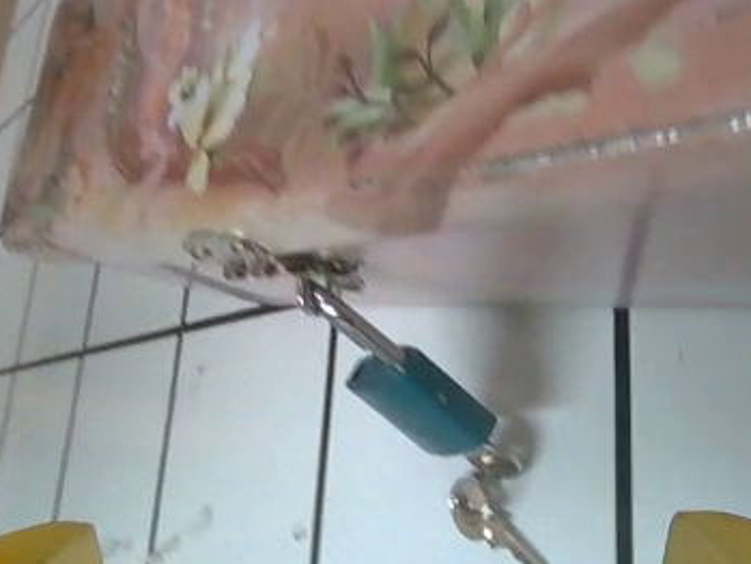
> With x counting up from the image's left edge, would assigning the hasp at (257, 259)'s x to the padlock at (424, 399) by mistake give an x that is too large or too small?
too small
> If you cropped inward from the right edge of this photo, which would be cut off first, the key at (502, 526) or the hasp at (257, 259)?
the key
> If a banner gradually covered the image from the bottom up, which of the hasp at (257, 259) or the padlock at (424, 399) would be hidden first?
the padlock
